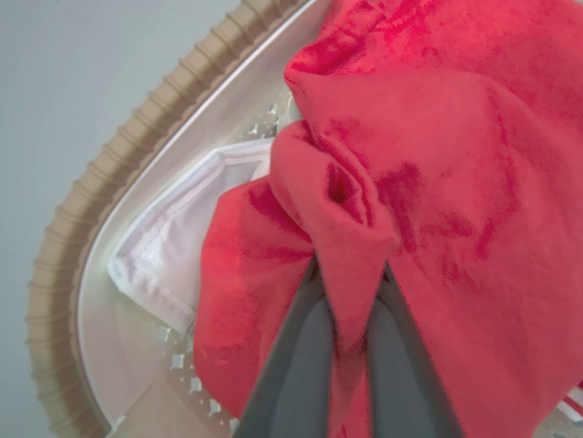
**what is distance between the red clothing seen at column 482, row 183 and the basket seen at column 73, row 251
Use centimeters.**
The direct distance between the red clothing seen at column 482, row 183 and the basket seen at column 73, row 251 works out to 13.4 cm.

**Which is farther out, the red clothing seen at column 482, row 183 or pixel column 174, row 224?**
As for the red clothing seen at column 482, row 183 and pixel column 174, row 224, the farther away is pixel column 174, row 224.

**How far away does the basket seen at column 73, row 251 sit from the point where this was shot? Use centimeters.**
The distance between the lens and the basket seen at column 73, row 251 is 11.1 cm.

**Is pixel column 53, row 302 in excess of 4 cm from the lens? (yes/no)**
Yes

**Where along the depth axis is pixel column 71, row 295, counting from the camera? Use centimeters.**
From the viewpoint of this photo, pixel column 71, row 295 is 11.2 cm away.

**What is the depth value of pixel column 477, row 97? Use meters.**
From where the picture was taken, pixel column 477, row 97 is about 0.106 m away.

